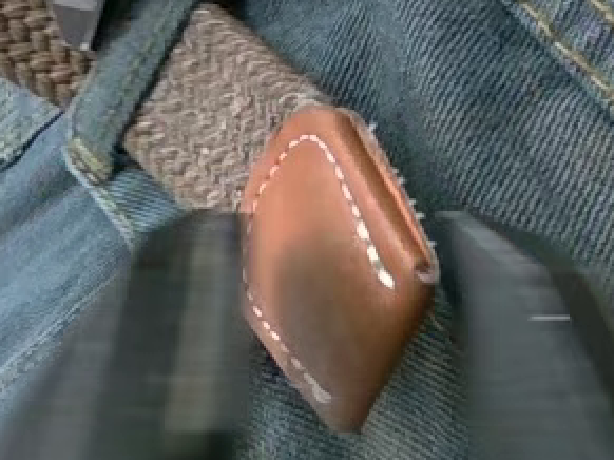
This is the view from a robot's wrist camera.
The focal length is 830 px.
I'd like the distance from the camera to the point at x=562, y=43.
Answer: 11.3 centimeters
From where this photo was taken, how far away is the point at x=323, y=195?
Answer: 9.9 centimeters
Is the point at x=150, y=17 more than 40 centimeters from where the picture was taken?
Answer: No
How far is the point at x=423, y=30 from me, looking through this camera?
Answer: 12.5 centimeters
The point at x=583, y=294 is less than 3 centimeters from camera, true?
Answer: No
